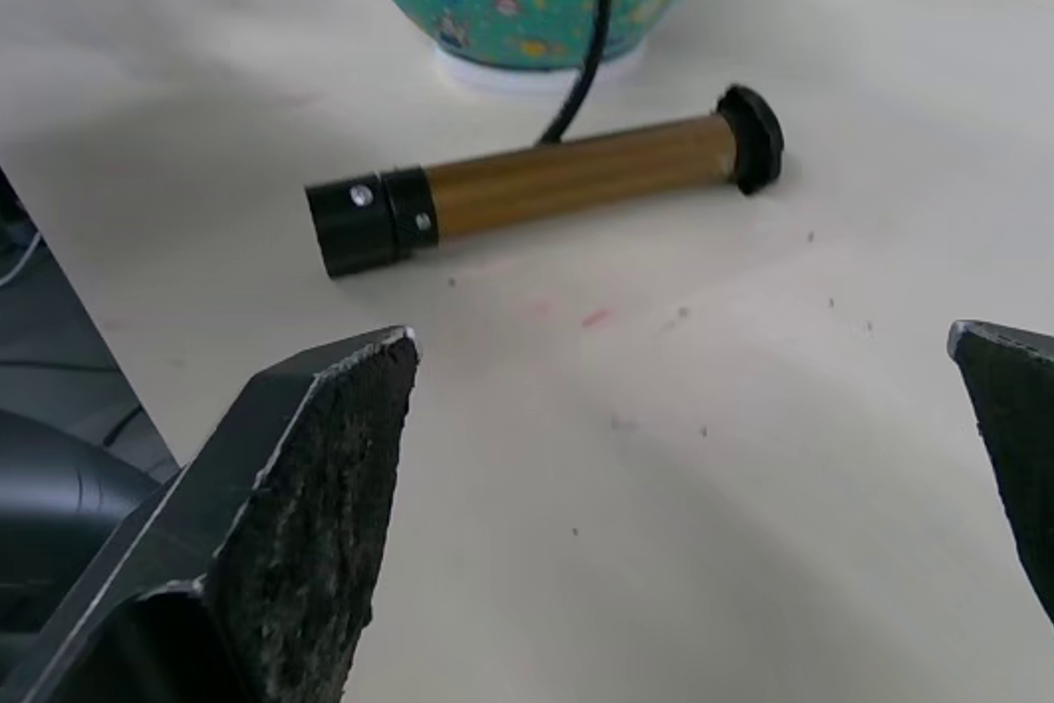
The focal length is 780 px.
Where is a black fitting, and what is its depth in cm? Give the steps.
Location: (755, 126)
Edge pixels: (742, 88), (762, 187)
Size in the image = sqrt((762 - 742)**2 + (187 - 88)**2) = 101 px
True size ~ 4.1 cm
Depth = focal length * true size / size in the image = 780 * 4.1 / 101 = 31.7 cm
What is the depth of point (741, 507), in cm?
20.8
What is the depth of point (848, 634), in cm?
18.0
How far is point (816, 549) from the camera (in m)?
0.20
